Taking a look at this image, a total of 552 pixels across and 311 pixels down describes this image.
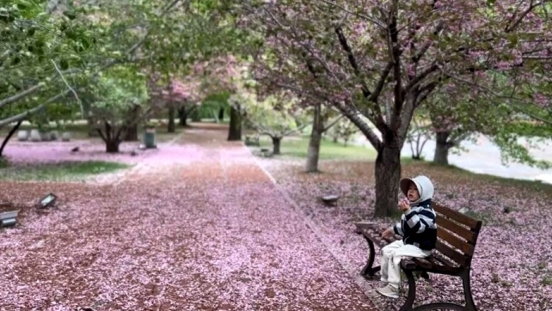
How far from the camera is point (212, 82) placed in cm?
1839

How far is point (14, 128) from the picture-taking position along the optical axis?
16.2 m

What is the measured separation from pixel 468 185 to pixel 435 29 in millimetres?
8789

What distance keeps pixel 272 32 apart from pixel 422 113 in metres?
6.16

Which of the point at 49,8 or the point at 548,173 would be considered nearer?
the point at 49,8

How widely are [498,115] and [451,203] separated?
7.42ft

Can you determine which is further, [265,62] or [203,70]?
[203,70]

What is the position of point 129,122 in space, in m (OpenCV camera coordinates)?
(-6.76, -1.54, 22.17)

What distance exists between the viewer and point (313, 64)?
8.58m

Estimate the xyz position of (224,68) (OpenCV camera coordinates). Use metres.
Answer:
(-1.44, -2.43, 13.25)

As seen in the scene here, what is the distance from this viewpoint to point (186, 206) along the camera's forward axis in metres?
9.70

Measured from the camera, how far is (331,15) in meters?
7.12

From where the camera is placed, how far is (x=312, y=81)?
8368 millimetres

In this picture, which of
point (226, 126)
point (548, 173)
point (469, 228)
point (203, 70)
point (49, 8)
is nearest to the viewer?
point (469, 228)

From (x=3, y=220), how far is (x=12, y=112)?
32.2 ft

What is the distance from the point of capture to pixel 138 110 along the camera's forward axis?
22803 mm

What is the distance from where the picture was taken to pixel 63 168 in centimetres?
1562

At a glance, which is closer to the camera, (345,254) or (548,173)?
(345,254)

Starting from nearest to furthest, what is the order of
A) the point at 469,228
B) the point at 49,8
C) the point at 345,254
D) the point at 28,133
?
the point at 469,228 < the point at 345,254 < the point at 49,8 < the point at 28,133

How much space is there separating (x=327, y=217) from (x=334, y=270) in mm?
3192

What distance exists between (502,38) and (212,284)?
4.64m

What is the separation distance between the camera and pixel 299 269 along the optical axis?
565cm

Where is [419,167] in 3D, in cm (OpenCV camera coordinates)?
(598, 50, 1970)
